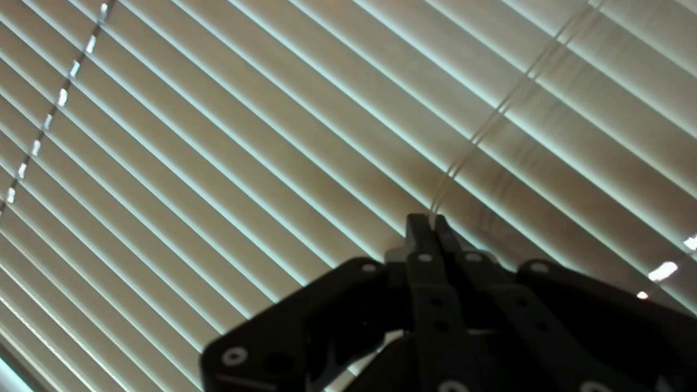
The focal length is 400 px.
Q1. Is the spot at pixel column 451, row 340 or the slats seen at column 245, row 136 the nearer one?
A1. The spot at pixel column 451, row 340.

Q2. Tell me the distance from the camera to the spot at pixel column 360, row 143.
A2. 208 millimetres.

Q3. What's the distance from my viewpoint to the spot at pixel column 375, row 364?
A3. 87 millimetres.

Q4. Pick the farther one: the spot at pixel column 588, row 218 or the spot at pixel column 103, row 322.
A4. The spot at pixel column 103, row 322.

Q5. Work out how far the spot at pixel column 572, row 115 is from the camera's viewpoint.
A5. 183 millimetres.

Q6. Quick one: depth of the spot at pixel column 458, row 59?
A6. 192 millimetres.

Q7. Taking depth into account, what's the distance between the spot at pixel column 588, row 218 and the slats seen at column 245, row 136?
A7. 178 millimetres.

